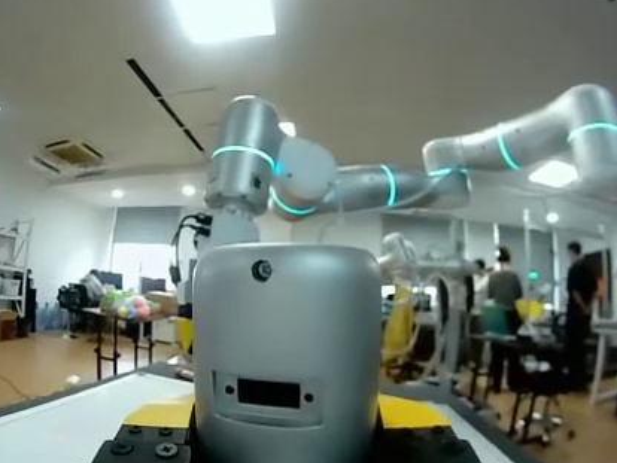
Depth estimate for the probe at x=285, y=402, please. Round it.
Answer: 7 centimeters.
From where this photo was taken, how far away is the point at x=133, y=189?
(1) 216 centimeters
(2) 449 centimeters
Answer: 2
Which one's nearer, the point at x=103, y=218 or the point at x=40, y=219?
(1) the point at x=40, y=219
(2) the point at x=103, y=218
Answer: 1
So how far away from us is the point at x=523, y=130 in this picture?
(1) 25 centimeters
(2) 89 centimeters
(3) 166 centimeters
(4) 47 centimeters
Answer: 4
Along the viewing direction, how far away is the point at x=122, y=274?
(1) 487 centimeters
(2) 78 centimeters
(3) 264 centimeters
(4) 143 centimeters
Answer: 1
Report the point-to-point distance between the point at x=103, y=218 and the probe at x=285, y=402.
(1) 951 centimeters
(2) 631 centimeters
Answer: 2
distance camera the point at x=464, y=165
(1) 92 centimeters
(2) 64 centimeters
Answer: 2
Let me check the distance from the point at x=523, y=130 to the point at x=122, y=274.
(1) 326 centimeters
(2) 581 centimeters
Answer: 2
